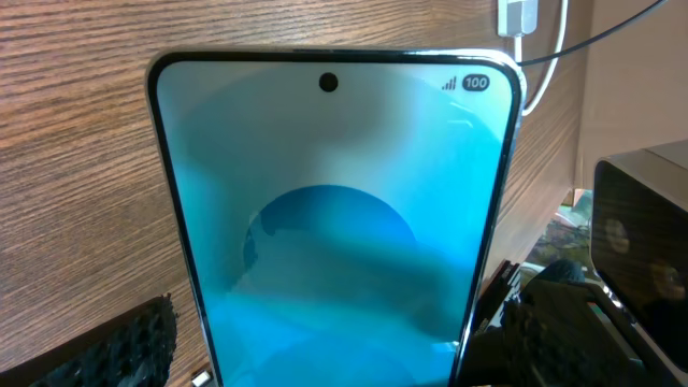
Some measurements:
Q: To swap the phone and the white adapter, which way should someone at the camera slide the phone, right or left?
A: right
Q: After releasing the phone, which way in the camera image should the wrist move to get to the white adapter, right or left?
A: right
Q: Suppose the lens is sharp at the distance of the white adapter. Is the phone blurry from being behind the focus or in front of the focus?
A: in front of the focus
